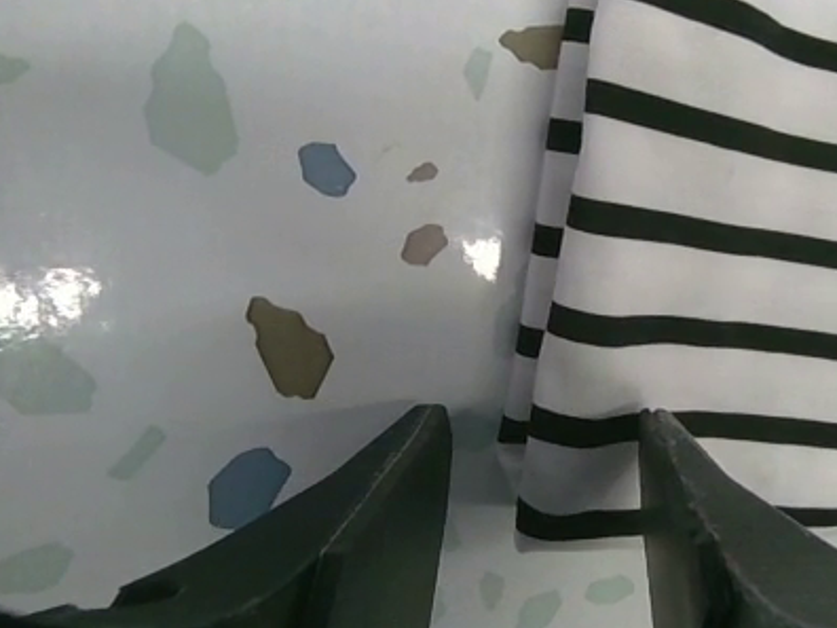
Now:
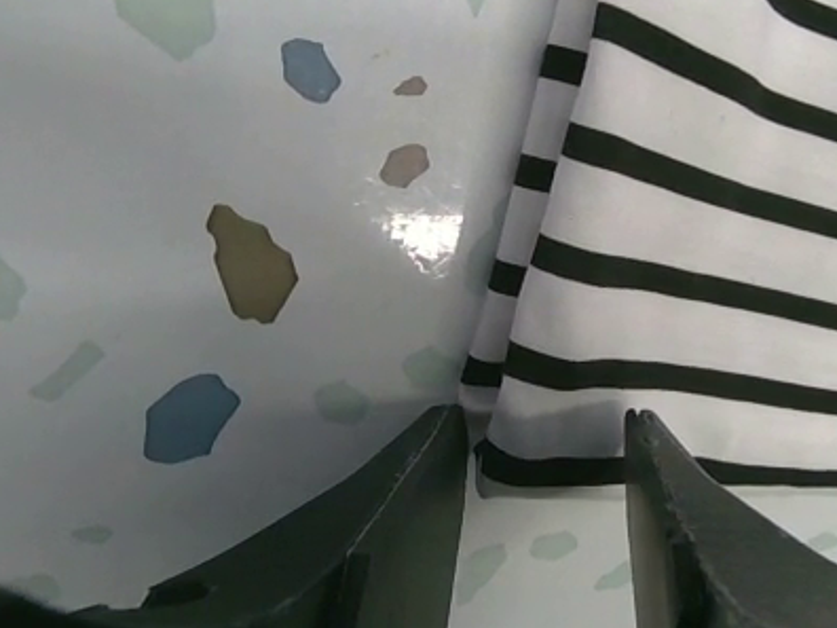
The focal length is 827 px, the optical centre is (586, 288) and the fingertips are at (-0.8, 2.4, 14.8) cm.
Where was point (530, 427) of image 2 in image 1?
[559, 484]
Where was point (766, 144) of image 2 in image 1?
[783, 189]
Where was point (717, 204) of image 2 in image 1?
[736, 252]
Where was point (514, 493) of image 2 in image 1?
[554, 547]
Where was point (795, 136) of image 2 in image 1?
[816, 177]
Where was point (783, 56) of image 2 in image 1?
[793, 100]
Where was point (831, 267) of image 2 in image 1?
out of view
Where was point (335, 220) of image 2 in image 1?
[362, 301]
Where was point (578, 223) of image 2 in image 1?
[587, 287]
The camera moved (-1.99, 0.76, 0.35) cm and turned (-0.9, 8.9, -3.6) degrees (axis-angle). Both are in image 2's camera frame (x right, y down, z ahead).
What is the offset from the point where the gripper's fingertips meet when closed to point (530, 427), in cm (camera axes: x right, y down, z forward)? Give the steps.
Same point in image 1: (559, 484)
Lens distortion: small
With the camera's turn undone = (559, 484) rotated by (0.9, -8.9, 3.6) degrees = (417, 468)
Shift in x = 417 - 530 = -113 px
Pixels from centre = 417 - 586 = -169 px
Depth = (focal length × move right - pixels from centre × move ahead) / shift = (827 × (-1.99) - (-169) × 0.35) / (-113) = (-1645.73 - (-59.15)) / (-113) = -1586.58 / (-113) = 14.0 cm
Right of the camera = (x - centre x) × depth / focal length = (530 - 586) × 14.0 / 827 = -0.9 cm
Down from the camera = (y - centre y) × depth / focal length = (427 - 288) × 14.0 / 827 = 2.4 cm
From the fingertips = (right, down, depth) - fingertips = (-0.9, 2.4, 14.0) - (-0.8, 2.4, 14.8) = (-0.1, 0.0, -0.8) cm
Is that point where the fingertips would close? yes
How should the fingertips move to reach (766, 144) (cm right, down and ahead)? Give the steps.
Same point in image 1: (783, 189)
Lens distortion: small
With the camera's turn undone = (783, 189) rotated by (0.9, -8.9, 3.6) degrees = (657, 187)
Shift in x = 657 - 766 = -109 px
Pixels from centre = 657 - 586 = 71 px
Depth = (focal length × move right - pixels from centre × move ahead) / shift = (827 × (-1.99) - 71 × 0.35) / (-109) = (-1645.73 - 24.85) / (-109) = -1670.58 / (-109) = 15.3 cm
Right of the camera = (x - centre x) × depth / focal length = (766 - 586) × 15.3 / 827 = 3.3 cm
Down from the camera = (y - centre y) × depth / focal length = (144 - 288) × 15.3 / 827 = -2.7 cm
From the fingertips = (right, down, depth) - fingertips = (3.3, -2.7, 15.3) - (-0.8, 2.4, 14.8) = (4.1, -5.1, 0.5) cm
Is that point where the fingertips would close? no
